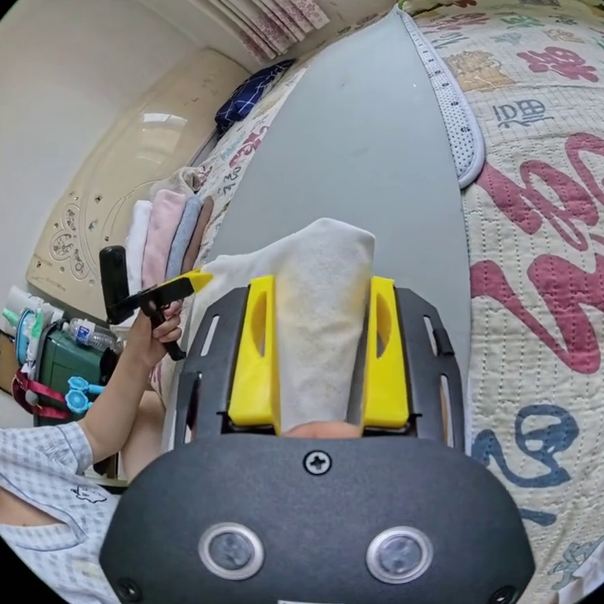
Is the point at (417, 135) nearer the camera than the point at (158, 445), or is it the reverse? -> the point at (417, 135)
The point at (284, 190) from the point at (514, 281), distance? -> about 15.2 inches
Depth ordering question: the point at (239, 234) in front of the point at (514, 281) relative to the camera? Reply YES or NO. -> NO
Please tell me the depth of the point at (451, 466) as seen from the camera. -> about 1.6 inches
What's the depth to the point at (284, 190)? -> about 15.9 inches
